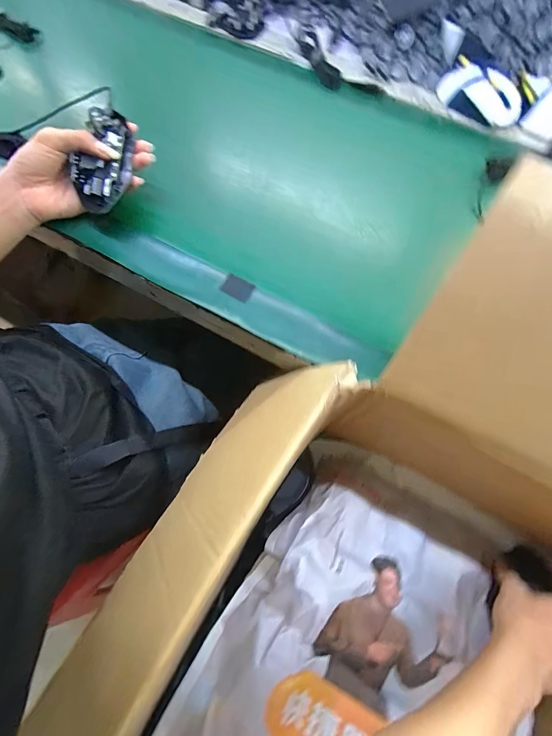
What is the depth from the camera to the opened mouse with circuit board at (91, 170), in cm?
36.1
